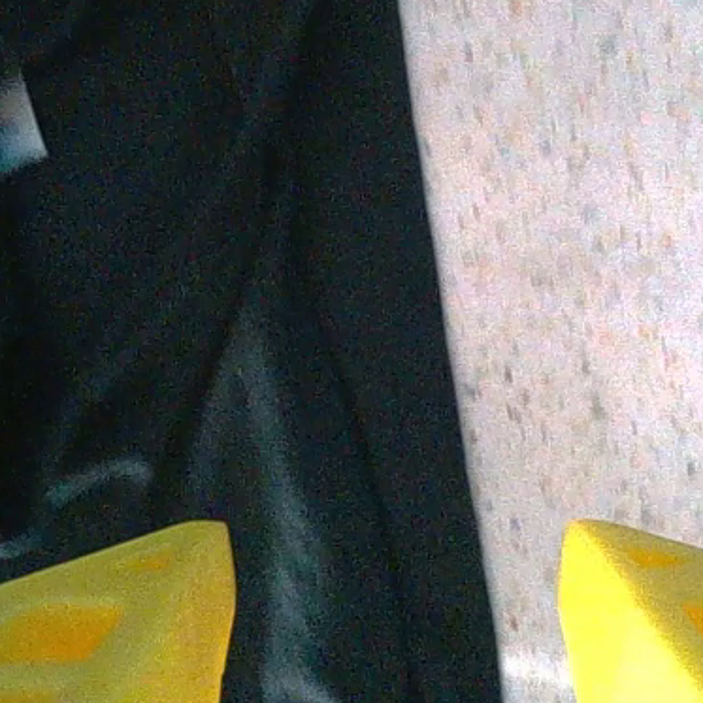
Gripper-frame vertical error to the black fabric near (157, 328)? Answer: Down: 2.5cm
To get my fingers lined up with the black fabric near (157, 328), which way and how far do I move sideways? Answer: Left: 6.2cm
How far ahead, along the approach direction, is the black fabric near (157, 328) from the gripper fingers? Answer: 10.2cm
